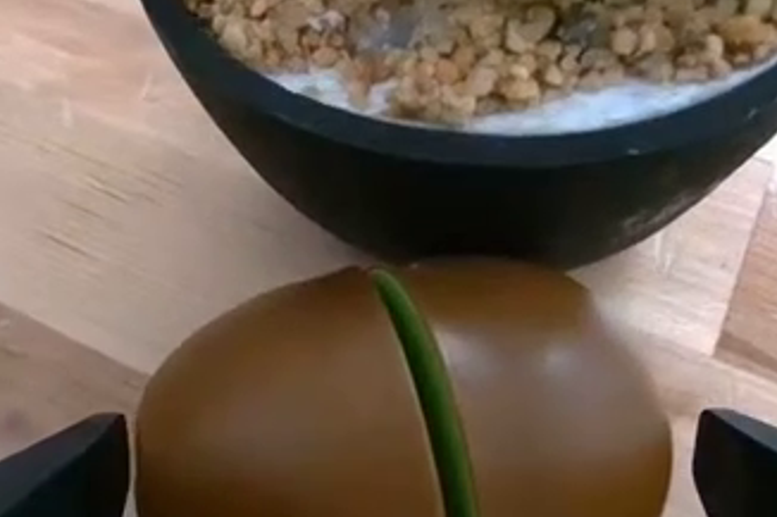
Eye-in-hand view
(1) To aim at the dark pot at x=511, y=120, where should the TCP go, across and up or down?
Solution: Right 0.01 m, then up 0.05 m.
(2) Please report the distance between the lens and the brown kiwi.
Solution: Around 0.08 m.
